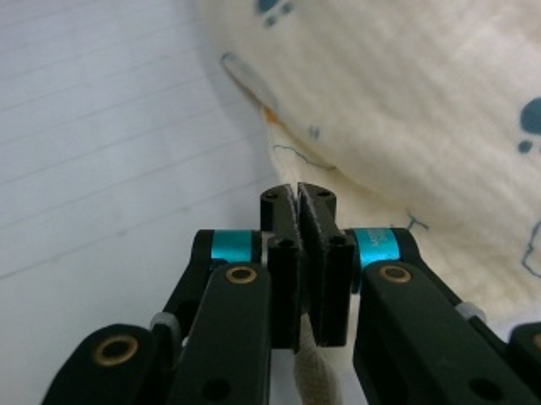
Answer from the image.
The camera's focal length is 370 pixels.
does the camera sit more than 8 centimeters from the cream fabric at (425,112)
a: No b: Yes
b
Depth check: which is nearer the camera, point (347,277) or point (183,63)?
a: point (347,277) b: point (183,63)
a
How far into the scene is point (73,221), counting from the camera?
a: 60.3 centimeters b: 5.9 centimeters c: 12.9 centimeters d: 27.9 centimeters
c
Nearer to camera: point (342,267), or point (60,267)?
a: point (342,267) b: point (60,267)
a
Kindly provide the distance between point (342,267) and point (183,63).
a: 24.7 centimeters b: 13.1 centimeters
b
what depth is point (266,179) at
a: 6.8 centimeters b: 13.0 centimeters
b
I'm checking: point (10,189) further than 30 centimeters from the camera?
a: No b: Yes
a
